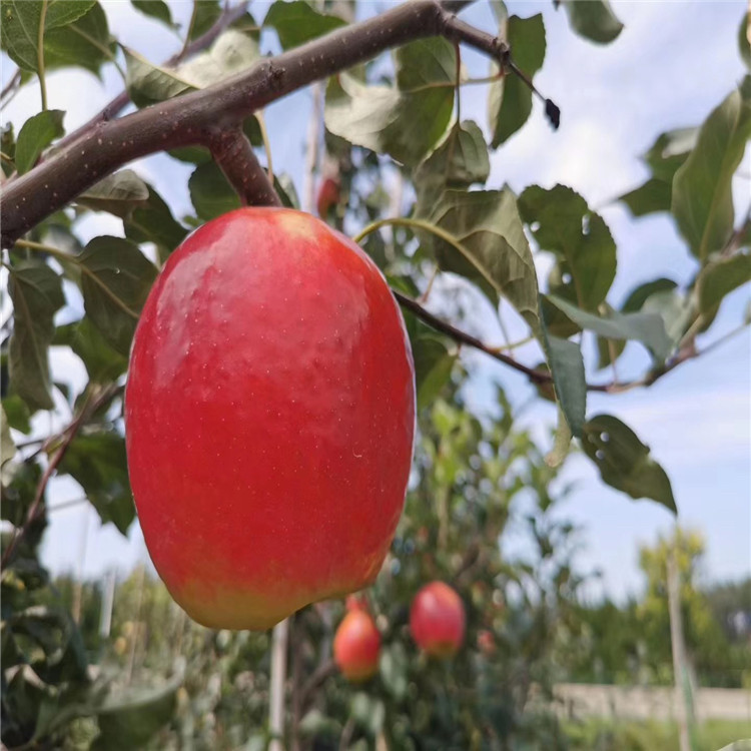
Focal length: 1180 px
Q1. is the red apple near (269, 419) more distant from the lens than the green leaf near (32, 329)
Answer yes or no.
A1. No

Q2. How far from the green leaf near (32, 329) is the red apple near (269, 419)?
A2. 100 mm

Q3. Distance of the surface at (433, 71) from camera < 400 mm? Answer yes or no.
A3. Yes

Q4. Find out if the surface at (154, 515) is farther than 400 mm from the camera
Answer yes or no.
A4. No

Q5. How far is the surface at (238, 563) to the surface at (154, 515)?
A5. 19 mm

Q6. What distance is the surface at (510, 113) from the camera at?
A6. 287 mm

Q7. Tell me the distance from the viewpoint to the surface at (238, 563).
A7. 213 mm

